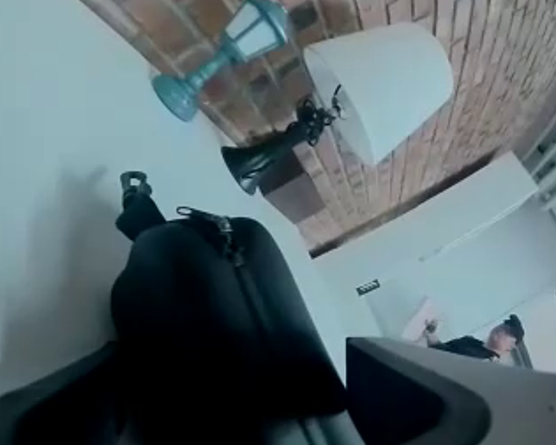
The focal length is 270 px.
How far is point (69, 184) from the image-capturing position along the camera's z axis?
11.9 centimetres

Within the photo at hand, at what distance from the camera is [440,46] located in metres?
0.314

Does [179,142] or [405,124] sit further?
[405,124]

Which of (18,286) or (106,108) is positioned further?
(106,108)

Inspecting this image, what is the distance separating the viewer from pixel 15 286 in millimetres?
72

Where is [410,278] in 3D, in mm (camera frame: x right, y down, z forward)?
(1164, 486, 2262)

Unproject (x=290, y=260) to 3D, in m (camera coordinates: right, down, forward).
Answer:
(0.023, 0.069, 0.486)

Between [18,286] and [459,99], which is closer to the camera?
[18,286]

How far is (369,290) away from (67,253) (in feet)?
4.995

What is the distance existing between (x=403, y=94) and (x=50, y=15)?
1.366ft

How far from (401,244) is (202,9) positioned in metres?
1.410

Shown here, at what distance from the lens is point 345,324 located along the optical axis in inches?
55.58

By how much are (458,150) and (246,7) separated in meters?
1.242

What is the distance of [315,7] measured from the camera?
0.348 m

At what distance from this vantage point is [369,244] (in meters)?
1.462

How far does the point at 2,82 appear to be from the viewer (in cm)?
9.1

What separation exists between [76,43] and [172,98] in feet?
0.434

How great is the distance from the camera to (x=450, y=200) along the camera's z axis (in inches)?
53.64

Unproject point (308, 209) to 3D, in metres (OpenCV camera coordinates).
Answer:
(0.075, -0.033, 0.667)

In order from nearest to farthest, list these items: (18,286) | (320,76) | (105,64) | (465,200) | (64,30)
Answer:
(18,286), (64,30), (105,64), (320,76), (465,200)

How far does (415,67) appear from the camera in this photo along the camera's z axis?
1.054 ft

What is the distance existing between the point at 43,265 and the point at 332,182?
2.913 ft

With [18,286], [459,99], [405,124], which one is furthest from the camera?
[459,99]
